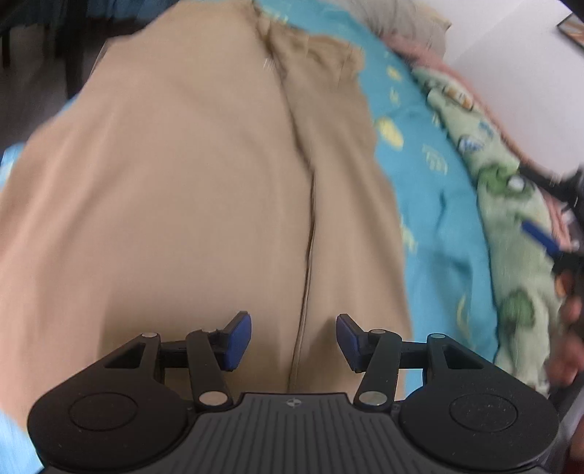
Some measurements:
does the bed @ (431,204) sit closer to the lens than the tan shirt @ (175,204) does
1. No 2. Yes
1
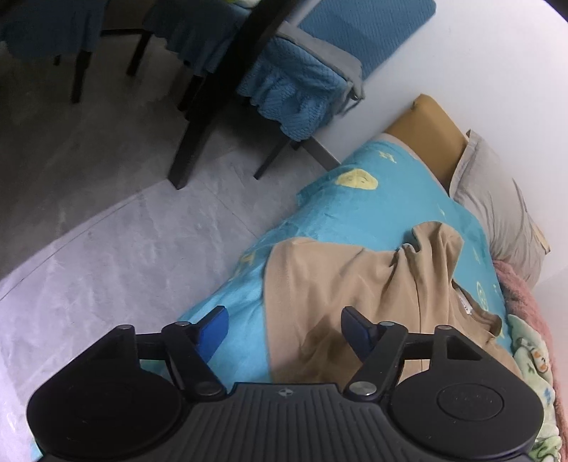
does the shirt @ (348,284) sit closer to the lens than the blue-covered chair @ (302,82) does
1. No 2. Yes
2
